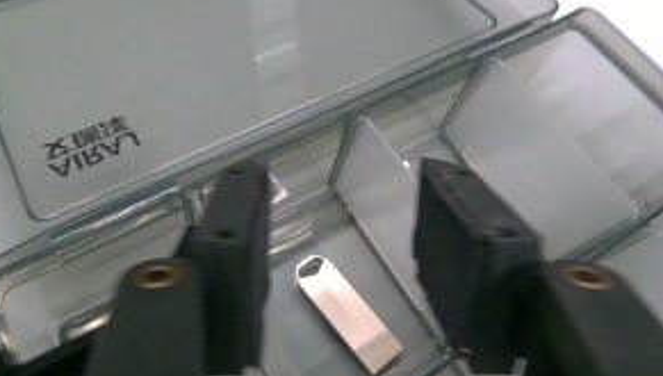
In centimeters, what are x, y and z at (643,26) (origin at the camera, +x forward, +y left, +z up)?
(23.6, -14.5, 7.5)

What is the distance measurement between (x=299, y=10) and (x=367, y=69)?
0.133ft

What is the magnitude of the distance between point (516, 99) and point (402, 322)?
75 mm

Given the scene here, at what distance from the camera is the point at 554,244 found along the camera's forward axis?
15.6cm

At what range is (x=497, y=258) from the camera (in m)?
0.078

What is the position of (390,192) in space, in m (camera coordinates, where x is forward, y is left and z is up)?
(0.137, -0.016, -0.001)

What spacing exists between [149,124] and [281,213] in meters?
0.057

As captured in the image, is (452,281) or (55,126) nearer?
(452,281)

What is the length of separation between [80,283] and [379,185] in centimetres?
9.1

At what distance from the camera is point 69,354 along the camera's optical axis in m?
0.066

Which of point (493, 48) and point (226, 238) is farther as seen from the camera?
point (493, 48)

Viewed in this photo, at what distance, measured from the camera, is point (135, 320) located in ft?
0.206

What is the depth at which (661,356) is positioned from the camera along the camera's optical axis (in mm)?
57

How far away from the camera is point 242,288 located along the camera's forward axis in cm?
7.9

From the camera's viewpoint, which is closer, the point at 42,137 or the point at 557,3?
the point at 42,137

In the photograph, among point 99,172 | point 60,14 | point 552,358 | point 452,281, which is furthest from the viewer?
point 60,14

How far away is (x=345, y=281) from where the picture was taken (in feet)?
0.492

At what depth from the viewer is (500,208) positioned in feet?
0.288

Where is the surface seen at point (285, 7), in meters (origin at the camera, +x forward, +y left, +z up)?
(0.207, 0.019, 0.075)

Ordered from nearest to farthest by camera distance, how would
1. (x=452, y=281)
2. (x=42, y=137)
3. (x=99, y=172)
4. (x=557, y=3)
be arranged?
(x=452, y=281) → (x=99, y=172) → (x=42, y=137) → (x=557, y=3)

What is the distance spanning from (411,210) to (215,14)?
123 millimetres

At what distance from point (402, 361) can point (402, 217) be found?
43 mm

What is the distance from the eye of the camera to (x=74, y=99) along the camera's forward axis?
0.172m
